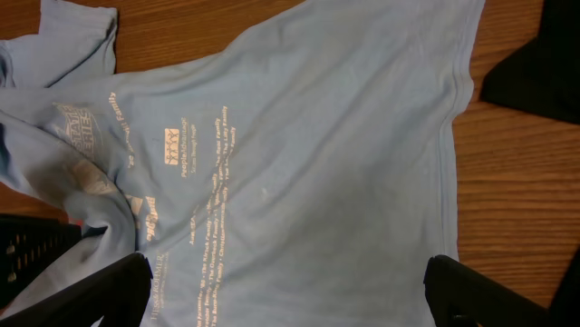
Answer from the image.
The distance separating the black garment at x=532, y=82 from the fingertips is three hundred two millimetres.
The blue fabric at x=256, y=157 is at a depth of three hundred thirteen millimetres.
